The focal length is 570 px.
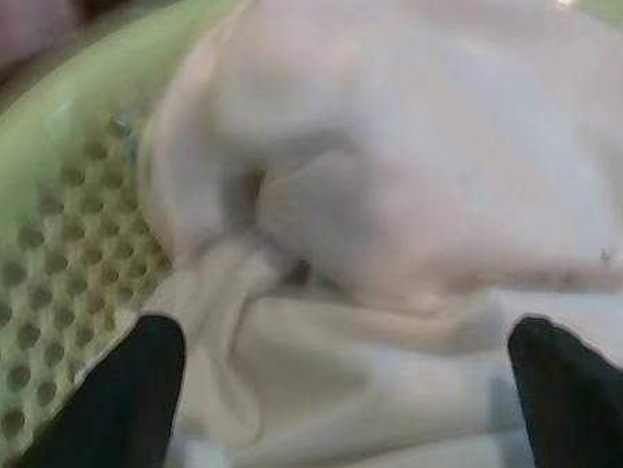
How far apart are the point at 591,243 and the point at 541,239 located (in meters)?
0.015

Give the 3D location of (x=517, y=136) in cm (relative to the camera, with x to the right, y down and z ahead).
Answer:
(4.9, -2.3, 13.7)

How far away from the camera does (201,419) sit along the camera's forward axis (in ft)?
0.407

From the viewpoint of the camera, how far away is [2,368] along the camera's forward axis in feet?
0.449

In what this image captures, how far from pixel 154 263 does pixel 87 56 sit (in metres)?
0.062

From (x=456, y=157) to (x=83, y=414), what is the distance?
90 mm

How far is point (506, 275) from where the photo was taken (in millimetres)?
126

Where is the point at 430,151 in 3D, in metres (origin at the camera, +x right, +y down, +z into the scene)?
(0.025, -0.017, 0.123)

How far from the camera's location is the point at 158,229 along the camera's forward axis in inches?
6.26

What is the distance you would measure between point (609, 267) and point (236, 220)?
90 millimetres

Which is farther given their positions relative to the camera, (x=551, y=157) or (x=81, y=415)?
(x=551, y=157)

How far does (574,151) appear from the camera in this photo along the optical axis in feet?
0.471

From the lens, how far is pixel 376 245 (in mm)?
123

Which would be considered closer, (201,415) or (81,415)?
(81,415)

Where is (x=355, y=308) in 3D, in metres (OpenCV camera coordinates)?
(0.010, 0.016, 0.126)

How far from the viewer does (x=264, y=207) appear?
0.140 meters

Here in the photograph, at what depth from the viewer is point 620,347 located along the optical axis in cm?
12.1

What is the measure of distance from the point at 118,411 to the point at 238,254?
7.4 cm

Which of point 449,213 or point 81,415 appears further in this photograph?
point 449,213

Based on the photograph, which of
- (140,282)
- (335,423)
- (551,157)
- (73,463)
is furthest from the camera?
(140,282)

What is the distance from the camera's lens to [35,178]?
0.502 ft

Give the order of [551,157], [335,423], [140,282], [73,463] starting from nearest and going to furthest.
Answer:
[73,463], [335,423], [551,157], [140,282]
